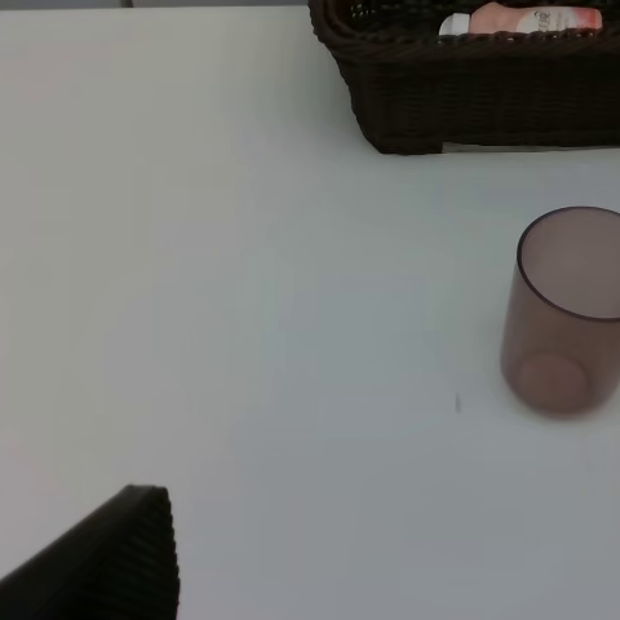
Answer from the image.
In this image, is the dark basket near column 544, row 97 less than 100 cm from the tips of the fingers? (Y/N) Y
